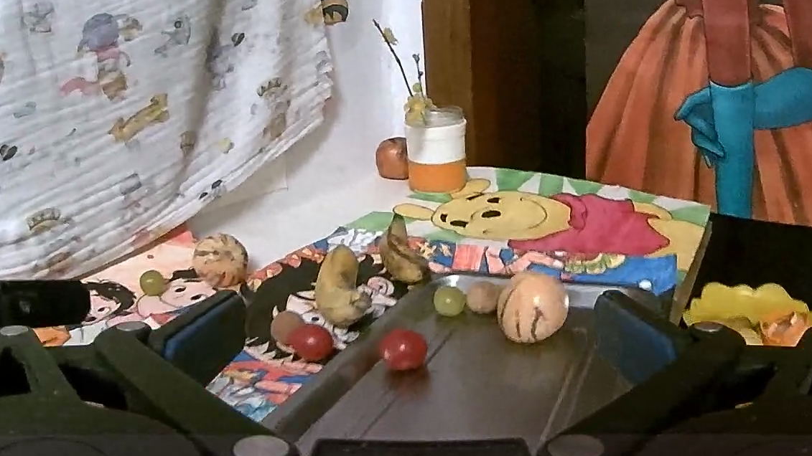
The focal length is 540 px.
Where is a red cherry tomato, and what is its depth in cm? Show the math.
Location: (403, 348)
Edge pixels: (379, 351), (427, 351)
Apparent span = 427 − 379 = 48 px
Actual span ≈ 3.3 cm
Distance from the camera = focal length × actual span ÷ apparent span = 540 × 3.3 ÷ 48 = 37.1 cm
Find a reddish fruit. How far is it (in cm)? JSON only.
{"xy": [392, 158], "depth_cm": 76.9}
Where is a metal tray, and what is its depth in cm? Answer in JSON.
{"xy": [485, 381], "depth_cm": 33.6}
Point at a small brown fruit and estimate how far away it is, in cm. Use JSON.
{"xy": [481, 295], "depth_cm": 41.7}
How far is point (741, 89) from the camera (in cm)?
72.3
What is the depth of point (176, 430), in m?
0.06
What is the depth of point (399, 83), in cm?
83.3
